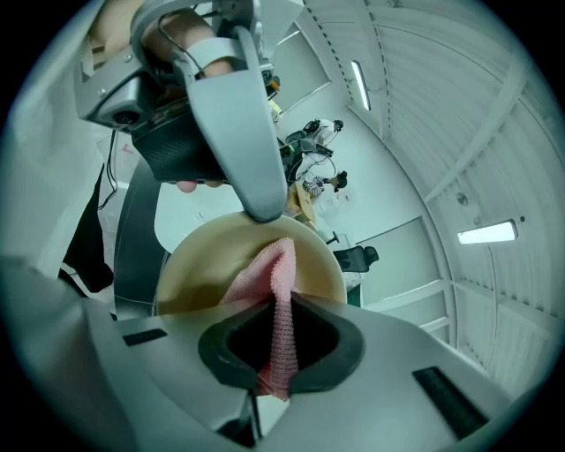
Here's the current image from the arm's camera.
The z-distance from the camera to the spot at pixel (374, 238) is 2.91 m.
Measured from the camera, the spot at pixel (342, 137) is 3.30 m away.
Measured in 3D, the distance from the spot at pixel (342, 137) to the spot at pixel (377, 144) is 1.01 m.
